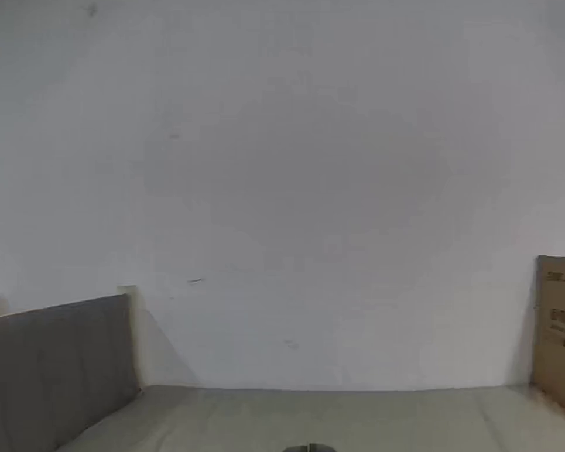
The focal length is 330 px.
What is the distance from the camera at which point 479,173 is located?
1.082m

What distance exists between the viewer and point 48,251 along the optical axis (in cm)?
126.2

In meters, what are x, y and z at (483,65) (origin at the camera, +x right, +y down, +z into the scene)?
(0.773, -0.702, 1.119)

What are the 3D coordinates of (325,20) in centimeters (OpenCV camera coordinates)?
(15.3, -85.0, 121.8)

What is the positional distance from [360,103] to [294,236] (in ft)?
1.788

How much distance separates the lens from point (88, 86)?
4.367ft

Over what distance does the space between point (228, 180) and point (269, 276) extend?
0.370 meters

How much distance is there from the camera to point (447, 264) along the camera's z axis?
1061 mm

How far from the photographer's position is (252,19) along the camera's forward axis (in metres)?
1.259

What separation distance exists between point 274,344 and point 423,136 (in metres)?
0.915

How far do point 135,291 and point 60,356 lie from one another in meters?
0.475

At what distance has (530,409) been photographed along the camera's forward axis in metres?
0.727

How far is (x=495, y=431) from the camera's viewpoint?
0.637 meters

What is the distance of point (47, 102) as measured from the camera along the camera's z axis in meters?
1.357

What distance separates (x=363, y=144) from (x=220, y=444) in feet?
3.398

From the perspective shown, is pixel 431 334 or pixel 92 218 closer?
pixel 431 334

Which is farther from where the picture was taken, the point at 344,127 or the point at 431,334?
the point at 344,127

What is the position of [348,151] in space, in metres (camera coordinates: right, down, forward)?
(0.225, -0.265, 1.148)

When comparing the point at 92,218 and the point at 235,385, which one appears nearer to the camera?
the point at 235,385

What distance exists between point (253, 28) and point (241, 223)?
819mm

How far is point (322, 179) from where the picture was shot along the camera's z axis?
1.148m
